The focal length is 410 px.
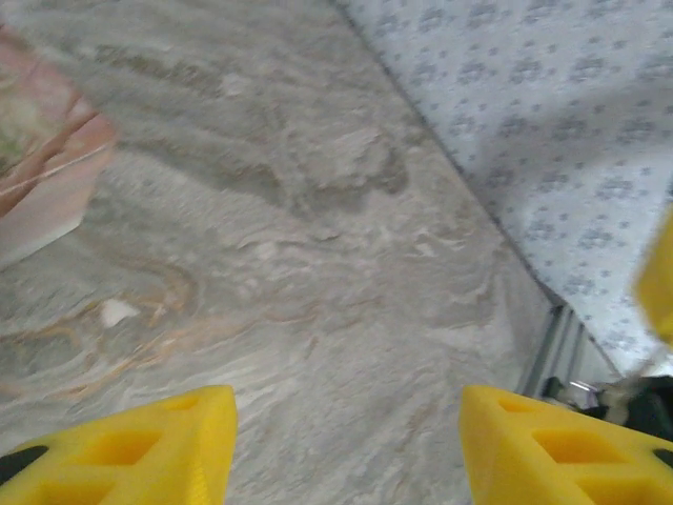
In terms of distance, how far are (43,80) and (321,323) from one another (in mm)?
253

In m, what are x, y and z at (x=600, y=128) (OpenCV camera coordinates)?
(0.395, -0.189, 0.622)

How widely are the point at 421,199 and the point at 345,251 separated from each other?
0.658 ft

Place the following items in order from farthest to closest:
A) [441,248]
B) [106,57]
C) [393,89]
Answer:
[393,89] → [441,248] → [106,57]

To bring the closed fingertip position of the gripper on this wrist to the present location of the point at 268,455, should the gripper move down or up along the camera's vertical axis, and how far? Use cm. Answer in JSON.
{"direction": "down", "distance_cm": 10.2}

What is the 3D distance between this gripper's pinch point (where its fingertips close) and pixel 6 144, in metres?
0.197

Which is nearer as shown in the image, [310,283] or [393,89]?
[310,283]

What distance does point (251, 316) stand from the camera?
1.054 ft

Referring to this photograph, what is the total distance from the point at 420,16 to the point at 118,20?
0.520 meters

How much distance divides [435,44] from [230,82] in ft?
1.433

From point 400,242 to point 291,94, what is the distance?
22.5 centimetres

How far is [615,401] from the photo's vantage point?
16.17 inches

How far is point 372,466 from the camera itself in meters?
0.323

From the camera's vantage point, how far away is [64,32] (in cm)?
33.9

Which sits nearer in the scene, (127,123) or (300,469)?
(300,469)

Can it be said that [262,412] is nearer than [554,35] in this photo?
Yes

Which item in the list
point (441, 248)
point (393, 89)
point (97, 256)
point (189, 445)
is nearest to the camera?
point (189, 445)

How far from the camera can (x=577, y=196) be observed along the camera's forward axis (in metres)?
0.668

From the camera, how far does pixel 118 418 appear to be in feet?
0.241

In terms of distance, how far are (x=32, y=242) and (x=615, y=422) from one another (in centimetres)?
50.8

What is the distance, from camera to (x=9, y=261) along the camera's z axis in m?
0.231

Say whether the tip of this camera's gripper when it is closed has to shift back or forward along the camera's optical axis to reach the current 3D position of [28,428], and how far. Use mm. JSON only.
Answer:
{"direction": "forward", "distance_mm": 116}

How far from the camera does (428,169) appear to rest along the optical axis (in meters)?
0.638

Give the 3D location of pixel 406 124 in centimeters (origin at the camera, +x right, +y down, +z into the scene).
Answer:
(10.5, -20.8, 66.8)

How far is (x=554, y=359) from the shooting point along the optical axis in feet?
1.964

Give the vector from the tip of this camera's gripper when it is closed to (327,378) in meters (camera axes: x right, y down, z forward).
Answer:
(-0.013, 0.067, 0.244)

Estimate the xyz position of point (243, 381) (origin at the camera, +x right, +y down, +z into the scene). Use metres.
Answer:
(-0.070, 0.091, 0.292)
